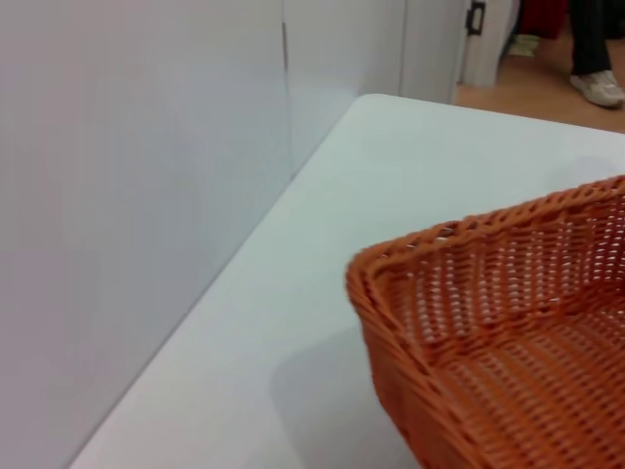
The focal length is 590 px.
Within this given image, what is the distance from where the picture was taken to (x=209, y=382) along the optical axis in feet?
1.385

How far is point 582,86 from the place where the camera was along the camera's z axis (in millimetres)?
2226

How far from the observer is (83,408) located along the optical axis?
0.383 metres

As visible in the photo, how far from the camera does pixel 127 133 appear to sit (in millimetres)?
361

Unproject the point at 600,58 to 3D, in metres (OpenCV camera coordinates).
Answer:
(1.060, -0.646, 2.167)

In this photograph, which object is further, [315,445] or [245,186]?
[245,186]

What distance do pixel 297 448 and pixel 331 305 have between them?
12.7 cm

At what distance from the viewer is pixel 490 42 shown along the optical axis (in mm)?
2198

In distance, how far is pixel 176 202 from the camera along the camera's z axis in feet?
1.400

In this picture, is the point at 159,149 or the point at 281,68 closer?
the point at 159,149

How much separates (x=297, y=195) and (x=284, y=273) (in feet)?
0.375

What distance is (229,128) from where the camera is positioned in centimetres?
47.4

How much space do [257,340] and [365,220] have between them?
0.172 metres

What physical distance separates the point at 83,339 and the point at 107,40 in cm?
17.7

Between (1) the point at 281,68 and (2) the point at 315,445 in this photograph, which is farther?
(1) the point at 281,68

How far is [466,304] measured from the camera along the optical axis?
409 mm

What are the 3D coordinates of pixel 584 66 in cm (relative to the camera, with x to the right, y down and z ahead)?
(102.1, -62.4, 220.4)

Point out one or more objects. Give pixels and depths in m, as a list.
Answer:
- orange basket (508, 323): 0.425 m
- white table (294, 313): 0.470 m
